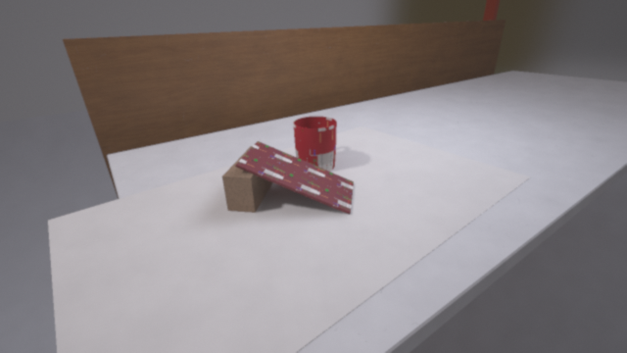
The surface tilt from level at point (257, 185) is 90°.
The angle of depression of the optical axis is 26°.
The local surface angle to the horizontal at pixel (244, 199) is 90°.
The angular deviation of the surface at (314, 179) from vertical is 67°.
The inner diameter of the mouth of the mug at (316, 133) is 8 centimeters.
